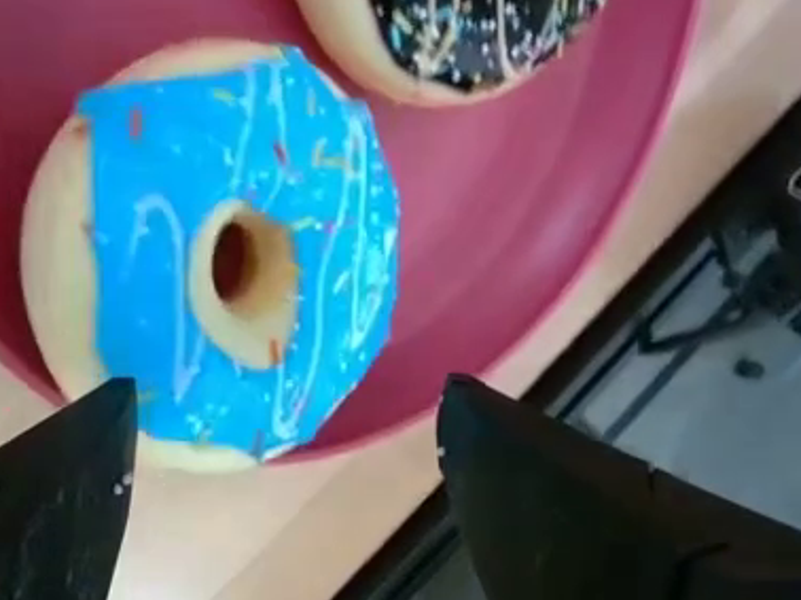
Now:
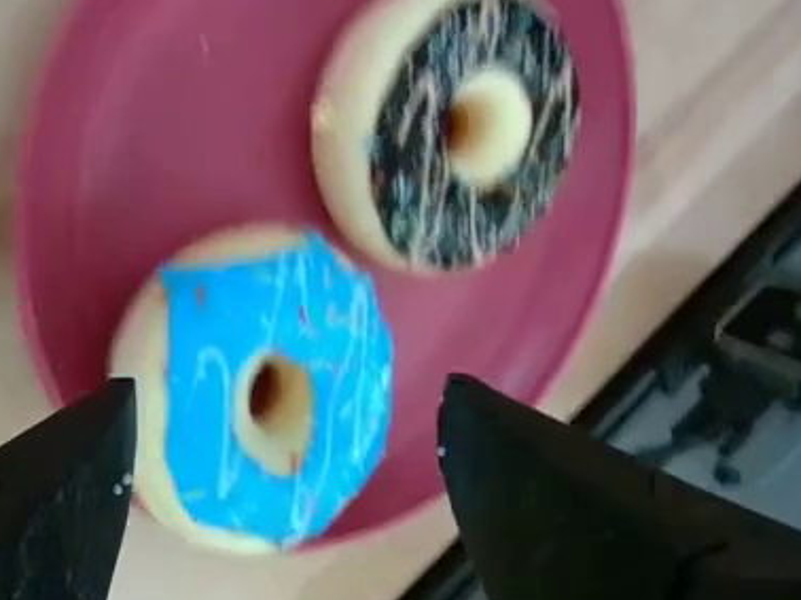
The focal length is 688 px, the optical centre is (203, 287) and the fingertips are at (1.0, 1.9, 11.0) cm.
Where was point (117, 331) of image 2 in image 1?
[31, 191]
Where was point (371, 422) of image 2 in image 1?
[373, 298]
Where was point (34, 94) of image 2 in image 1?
out of view
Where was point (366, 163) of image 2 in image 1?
out of view
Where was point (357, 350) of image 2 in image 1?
[353, 202]
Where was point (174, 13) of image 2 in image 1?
out of view
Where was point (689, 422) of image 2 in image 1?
[755, 294]
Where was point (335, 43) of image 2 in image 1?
out of view
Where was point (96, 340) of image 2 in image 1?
[4, 205]
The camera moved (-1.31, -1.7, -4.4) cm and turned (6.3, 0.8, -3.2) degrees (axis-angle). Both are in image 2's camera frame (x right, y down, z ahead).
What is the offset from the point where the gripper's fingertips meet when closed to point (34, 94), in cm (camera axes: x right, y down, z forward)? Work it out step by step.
Match in image 1: out of view, so can't triangulate
Depth ≈ 15.5 cm
Right of the camera = (x − centre x) × depth ÷ focal length = (34 − 203) × 15.5 ÷ 688 = -3.8 cm
Down from the camera = (y − centre y) × depth ÷ focal length = (94 − 287) × 15.5 ÷ 688 = -4.3 cm
From the fingertips = (right, down, depth) − fingertips = (-3.8, -4.3, 15.5) − (1.0, 1.9, 11.0) = (-4.8, -6.2, 4.5) cm
Between the fingers? no
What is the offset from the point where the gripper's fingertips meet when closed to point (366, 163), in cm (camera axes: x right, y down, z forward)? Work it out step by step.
Match in image 1: out of view, so can't triangulate
Depth ≈ 17.2 cm
Right of the camera = (x − centre x) × depth ÷ focal length = (366 − 203) × 17.2 ÷ 688 = 4.1 cm
Down from the camera = (y − centre y) × depth ÷ focal length = (163 − 287) × 17.2 ÷ 688 = -3.1 cm
From the fingertips = (right, down, depth) − fingertips = (4.1, -3.1, 17.2) − (1.0, 1.9, 11.0) = (3.1, -5.0, 6.2) cm
Between the fingers? no
